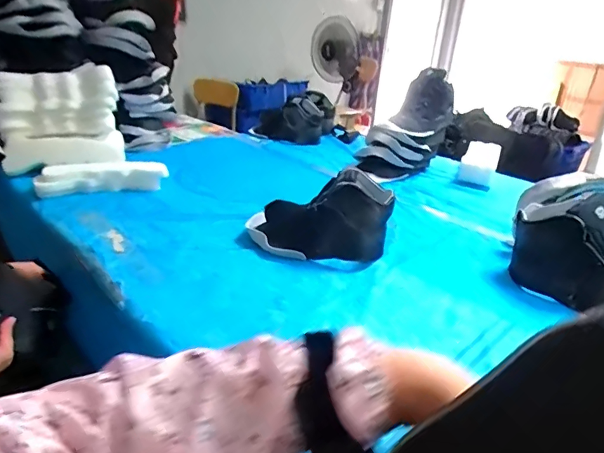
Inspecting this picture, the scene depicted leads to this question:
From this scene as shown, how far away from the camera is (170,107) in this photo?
155.7cm

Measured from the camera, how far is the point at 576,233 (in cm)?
71.4

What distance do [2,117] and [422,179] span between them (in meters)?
1.158

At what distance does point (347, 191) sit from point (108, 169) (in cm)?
68.0

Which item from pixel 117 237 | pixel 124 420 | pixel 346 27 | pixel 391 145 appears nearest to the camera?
pixel 124 420

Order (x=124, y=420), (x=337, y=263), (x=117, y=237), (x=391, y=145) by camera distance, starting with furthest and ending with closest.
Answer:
(x=391, y=145) → (x=117, y=237) → (x=337, y=263) → (x=124, y=420)

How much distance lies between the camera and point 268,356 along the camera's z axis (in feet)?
0.821

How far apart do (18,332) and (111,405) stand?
71.8 cm

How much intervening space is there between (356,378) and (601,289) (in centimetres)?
65.4

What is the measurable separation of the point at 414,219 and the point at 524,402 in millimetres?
802

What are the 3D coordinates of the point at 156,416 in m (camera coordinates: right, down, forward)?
(-0.076, 0.099, 0.239)

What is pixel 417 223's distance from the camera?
0.981 meters

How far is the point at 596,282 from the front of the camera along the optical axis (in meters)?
0.721

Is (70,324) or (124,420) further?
(70,324)

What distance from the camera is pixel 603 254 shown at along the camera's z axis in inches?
28.04

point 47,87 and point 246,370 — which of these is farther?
point 47,87

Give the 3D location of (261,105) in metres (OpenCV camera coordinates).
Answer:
(-0.254, -0.761, 2.875)

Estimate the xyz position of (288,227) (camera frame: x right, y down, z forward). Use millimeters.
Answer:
(-26, 2, 857)

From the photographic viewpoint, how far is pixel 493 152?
4.443ft

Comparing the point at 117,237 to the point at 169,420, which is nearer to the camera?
the point at 169,420

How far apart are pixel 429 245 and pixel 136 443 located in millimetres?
732

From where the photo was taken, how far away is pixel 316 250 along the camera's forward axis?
2.646 ft

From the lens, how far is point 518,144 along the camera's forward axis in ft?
6.564
